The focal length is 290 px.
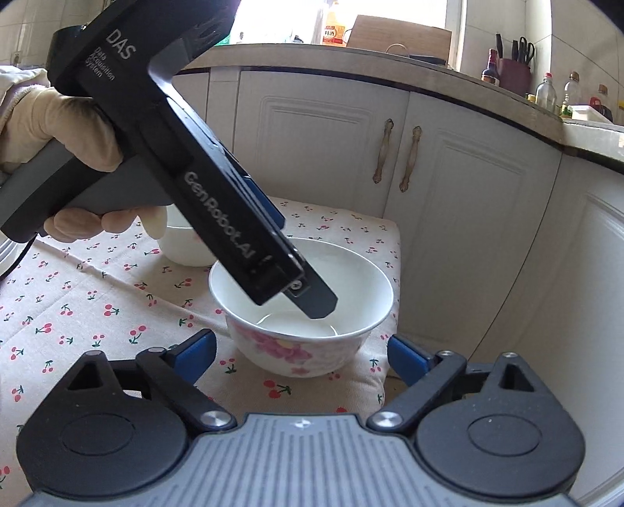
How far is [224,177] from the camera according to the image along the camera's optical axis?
8.8 centimetres

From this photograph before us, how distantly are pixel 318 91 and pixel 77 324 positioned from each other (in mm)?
594

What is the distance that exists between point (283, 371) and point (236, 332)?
3.5cm

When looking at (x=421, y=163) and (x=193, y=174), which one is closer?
(x=193, y=174)

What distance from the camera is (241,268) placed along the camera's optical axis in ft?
0.328

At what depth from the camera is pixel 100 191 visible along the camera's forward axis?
11.4cm

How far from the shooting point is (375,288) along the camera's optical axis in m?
0.165

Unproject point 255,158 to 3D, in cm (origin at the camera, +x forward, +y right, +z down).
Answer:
(65.7, -11.1, -25.9)

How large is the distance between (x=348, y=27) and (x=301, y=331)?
1.144 metres

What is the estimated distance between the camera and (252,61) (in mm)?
498

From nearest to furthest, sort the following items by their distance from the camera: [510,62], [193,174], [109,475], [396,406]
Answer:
[109,475]
[396,406]
[193,174]
[510,62]

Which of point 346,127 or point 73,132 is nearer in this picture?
point 73,132

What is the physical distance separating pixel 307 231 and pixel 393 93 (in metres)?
0.380

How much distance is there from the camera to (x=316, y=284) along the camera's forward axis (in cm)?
13.9

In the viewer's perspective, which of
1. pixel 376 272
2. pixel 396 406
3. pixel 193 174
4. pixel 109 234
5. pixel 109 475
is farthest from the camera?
pixel 109 234

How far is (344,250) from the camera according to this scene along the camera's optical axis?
0.204 m

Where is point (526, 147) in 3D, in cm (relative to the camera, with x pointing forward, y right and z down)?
(44.1, 47.7, -25.5)

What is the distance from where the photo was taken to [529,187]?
47.9 centimetres

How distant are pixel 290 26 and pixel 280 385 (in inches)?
47.50

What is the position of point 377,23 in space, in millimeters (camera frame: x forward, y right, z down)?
(742, 271, -871)

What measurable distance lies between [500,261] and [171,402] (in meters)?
0.728

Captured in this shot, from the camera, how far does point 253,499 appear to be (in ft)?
0.116

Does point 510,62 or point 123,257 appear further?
point 510,62
